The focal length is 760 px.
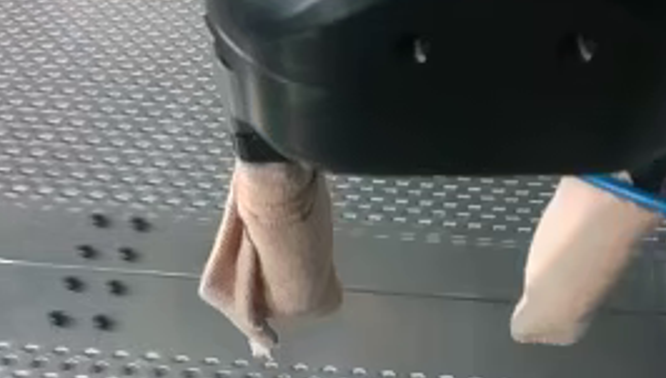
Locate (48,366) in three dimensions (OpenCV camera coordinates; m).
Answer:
(-0.187, 0.118, 0.511)

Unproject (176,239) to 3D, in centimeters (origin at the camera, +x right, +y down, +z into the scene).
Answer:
(-11.8, 3.8, 58.6)

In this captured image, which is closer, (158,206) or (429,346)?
(429,346)

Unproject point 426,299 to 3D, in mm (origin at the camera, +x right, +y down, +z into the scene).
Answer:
(68, 80, 548)

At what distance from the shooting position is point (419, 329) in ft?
1.74

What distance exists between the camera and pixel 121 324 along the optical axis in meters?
0.53

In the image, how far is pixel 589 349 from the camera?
519 mm

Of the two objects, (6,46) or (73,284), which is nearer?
(73,284)

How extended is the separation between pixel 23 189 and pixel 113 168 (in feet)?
0.23

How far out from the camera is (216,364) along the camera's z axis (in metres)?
0.51

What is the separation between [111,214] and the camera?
603mm

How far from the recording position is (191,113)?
685mm

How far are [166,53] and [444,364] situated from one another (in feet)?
1.34

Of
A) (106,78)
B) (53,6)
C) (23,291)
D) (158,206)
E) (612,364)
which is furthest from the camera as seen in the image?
(53,6)

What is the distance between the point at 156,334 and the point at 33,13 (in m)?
0.41

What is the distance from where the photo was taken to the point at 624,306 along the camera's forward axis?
1.783ft

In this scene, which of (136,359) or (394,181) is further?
(394,181)

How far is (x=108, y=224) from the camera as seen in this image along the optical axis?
596mm

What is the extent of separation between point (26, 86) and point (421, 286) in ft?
1.32

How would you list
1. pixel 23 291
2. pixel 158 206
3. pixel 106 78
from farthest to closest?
pixel 106 78 → pixel 158 206 → pixel 23 291

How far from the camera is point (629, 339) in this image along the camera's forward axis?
0.52 meters

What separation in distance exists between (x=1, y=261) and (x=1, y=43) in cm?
26.7

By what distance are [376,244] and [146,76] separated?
283 mm
